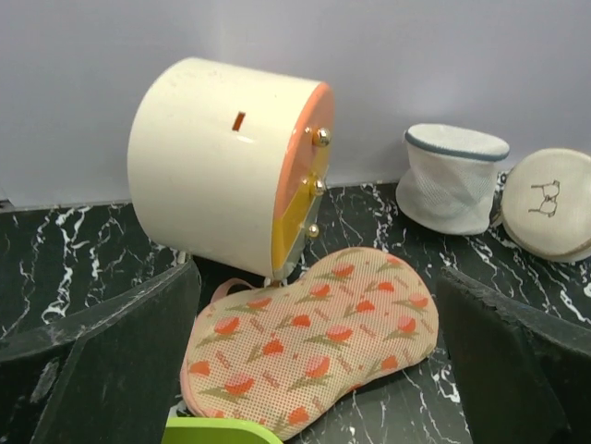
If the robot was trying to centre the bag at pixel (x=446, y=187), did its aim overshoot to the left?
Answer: Yes
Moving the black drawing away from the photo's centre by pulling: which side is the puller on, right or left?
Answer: Right
